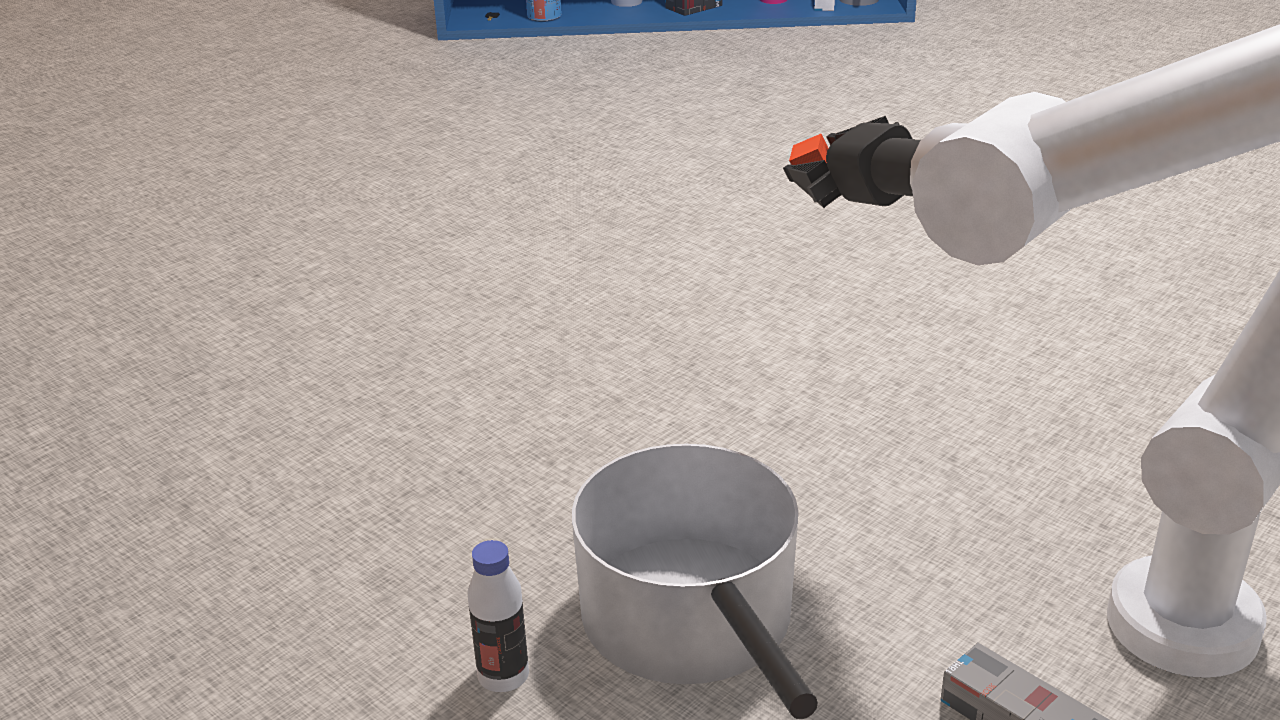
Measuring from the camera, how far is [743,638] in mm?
1072

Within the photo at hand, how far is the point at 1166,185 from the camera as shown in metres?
2.01

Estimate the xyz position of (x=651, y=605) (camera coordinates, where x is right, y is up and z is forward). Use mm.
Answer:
(10, -205, 1151)

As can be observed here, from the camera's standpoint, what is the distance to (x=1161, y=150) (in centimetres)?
94.8

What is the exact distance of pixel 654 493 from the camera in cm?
132.2

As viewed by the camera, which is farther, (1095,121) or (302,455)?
(302,455)

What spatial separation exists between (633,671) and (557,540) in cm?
19.9

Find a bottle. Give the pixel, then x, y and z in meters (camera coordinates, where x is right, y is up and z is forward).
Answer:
[497,619], at (-0.119, -0.216, 1.149)

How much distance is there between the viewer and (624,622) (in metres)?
1.18

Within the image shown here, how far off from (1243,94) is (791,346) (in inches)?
31.26

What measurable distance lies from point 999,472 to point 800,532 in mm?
235

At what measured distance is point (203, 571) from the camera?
133.9cm

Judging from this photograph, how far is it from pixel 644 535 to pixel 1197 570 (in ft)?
1.64

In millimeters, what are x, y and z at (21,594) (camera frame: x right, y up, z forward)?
(-591, -224, 1318)

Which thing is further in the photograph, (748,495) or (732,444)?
(732,444)

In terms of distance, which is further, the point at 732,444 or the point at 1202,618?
the point at 732,444

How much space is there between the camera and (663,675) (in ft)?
3.92

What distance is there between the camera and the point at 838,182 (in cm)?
120.1
